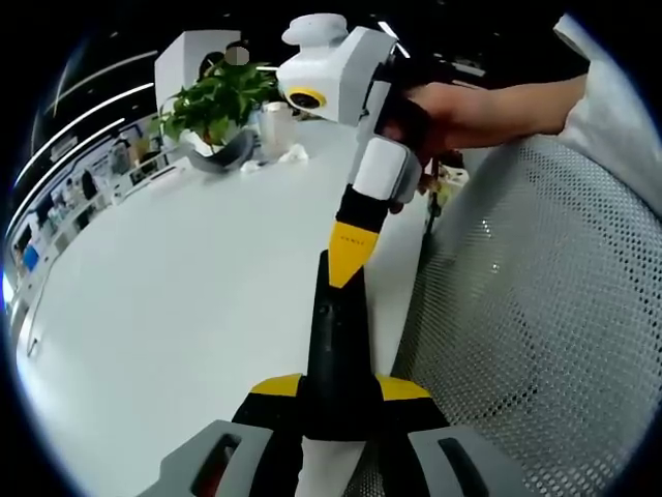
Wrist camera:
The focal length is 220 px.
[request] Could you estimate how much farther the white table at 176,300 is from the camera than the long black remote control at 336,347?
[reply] approximately 5.2 centimetres
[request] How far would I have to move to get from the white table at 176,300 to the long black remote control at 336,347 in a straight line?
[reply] approximately 16.8 centimetres
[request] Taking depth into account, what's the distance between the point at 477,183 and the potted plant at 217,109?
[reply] approximately 55.2 centimetres
